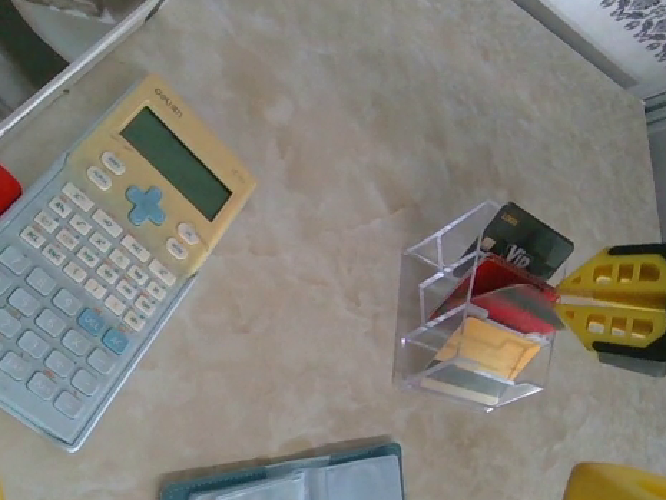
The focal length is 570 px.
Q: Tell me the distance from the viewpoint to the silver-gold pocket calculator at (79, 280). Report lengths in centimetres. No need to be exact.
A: 22 cm
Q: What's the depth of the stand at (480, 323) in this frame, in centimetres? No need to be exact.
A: 36 cm
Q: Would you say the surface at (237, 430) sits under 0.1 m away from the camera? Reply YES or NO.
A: NO
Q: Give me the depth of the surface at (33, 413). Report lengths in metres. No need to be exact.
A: 0.20 m
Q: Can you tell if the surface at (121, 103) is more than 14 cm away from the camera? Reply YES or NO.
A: YES
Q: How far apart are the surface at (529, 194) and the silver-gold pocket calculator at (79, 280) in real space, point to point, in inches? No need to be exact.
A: 17 in
